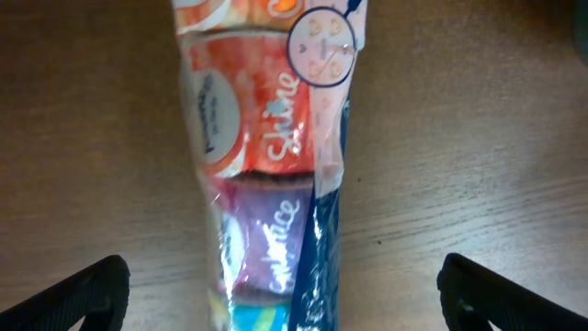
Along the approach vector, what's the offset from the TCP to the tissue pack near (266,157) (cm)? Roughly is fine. 3 cm
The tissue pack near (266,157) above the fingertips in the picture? yes
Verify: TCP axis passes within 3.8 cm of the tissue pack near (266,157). yes
